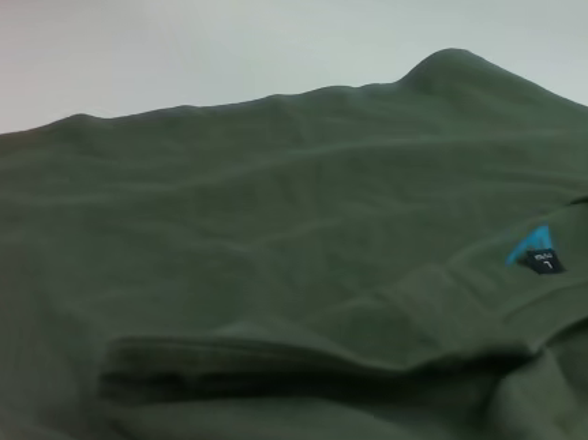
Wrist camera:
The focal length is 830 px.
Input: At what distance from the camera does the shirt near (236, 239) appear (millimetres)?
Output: roughly 401 mm
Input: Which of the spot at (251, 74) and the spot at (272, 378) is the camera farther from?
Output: the spot at (251, 74)
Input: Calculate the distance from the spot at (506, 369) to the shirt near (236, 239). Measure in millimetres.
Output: roughly 150 mm
